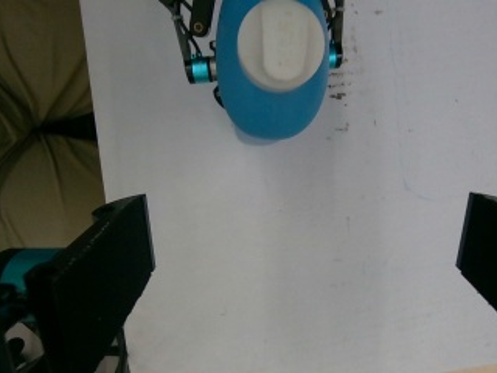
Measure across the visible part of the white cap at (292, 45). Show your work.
Real size: about 3.2 cm
Edges: (238, 45), (323, 45)
Apparent size = 323 - 238 = 85 px
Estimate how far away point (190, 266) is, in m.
0.338
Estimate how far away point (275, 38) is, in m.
0.116
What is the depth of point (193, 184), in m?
0.333
